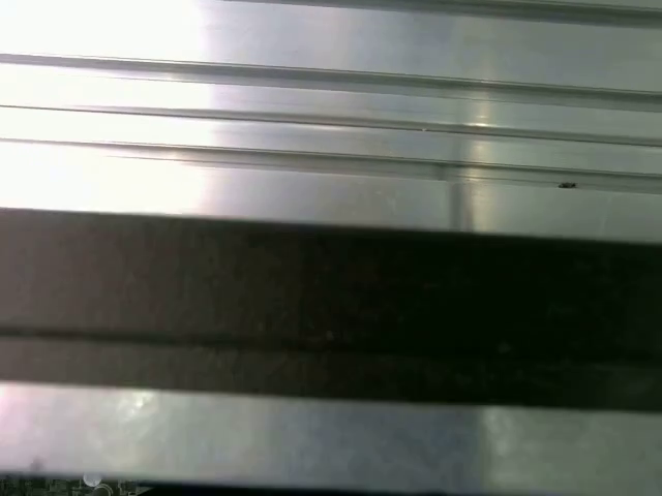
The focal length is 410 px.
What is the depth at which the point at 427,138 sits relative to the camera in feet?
0.665

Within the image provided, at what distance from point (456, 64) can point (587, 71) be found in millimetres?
64

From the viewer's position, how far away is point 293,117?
0.200 metres

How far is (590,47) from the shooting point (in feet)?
0.645

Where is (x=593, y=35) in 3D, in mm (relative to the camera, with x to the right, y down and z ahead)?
(128, -105, 196)

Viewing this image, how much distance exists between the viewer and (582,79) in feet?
0.648

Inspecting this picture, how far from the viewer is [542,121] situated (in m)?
0.200

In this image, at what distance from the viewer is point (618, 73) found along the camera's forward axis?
0.197 m

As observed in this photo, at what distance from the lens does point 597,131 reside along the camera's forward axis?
7.91 inches

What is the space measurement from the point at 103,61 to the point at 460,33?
6.80 inches

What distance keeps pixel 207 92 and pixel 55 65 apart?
7.4 cm

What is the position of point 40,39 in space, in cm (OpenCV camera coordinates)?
(-13.8, -10.2, 19.4)

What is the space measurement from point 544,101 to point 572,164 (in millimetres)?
34

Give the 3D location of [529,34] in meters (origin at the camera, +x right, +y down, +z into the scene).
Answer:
(0.097, -0.105, 0.196)

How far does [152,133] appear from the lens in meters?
0.200

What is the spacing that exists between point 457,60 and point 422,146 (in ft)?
0.142

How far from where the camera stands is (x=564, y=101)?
200 millimetres

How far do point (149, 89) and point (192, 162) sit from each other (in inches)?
1.59
